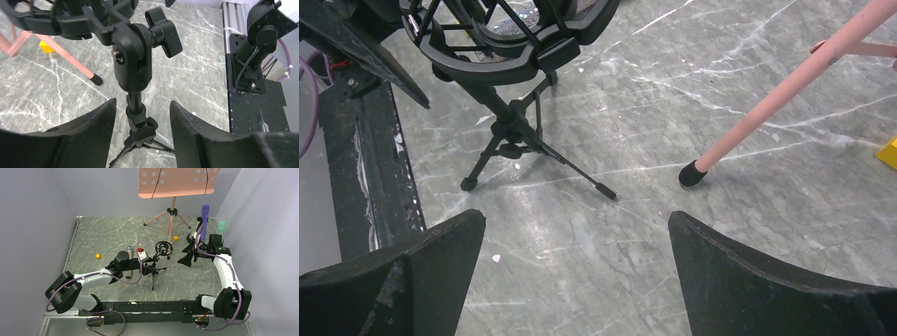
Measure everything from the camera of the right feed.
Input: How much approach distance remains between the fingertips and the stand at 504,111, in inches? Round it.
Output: 6
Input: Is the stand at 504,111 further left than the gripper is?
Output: yes
